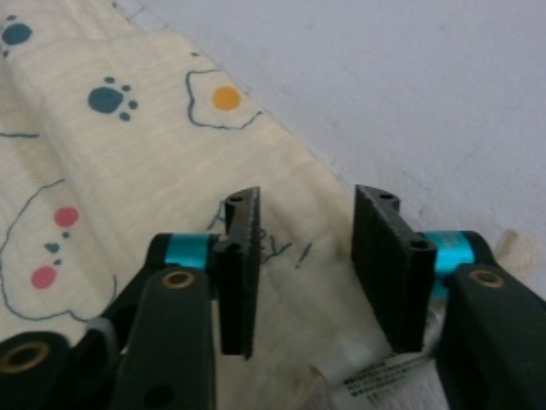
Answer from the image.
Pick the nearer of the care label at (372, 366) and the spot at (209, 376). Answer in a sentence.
The nearer to the camera, of the care label at (372, 366) and the spot at (209, 376), is the spot at (209, 376).
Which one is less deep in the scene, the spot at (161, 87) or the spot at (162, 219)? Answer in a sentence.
The nearer to the camera, of the spot at (161, 87) and the spot at (162, 219), is the spot at (162, 219).
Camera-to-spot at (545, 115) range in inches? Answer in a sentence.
In this image, the depth of the spot at (545, 115) is roughly 4.6 inches.
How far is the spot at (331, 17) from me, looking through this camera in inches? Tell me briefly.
The spot at (331, 17) is at a depth of 5.9 inches.
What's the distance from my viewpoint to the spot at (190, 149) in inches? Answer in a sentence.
The camera is separated from the spot at (190, 149) by 4.5 inches.
